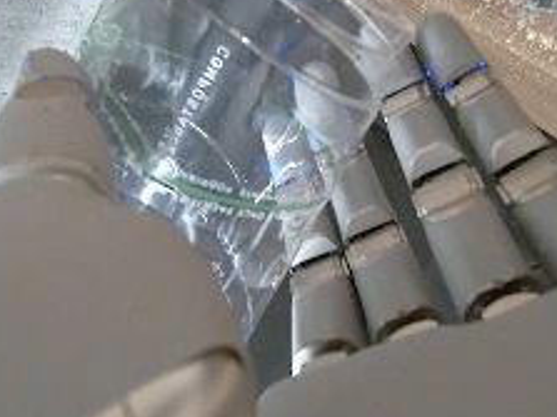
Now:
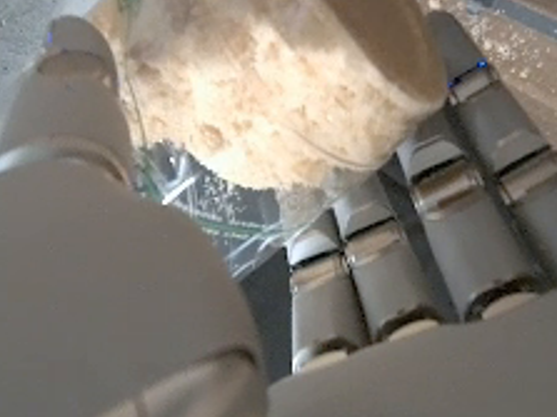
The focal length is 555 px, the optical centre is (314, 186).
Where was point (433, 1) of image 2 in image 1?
out of view
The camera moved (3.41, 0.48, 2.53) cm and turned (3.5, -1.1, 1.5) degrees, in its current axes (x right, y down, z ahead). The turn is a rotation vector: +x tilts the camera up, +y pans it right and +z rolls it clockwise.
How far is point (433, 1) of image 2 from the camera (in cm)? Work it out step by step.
Match in image 1: out of view, so can't triangulate
Depth ≈ 25.8 cm
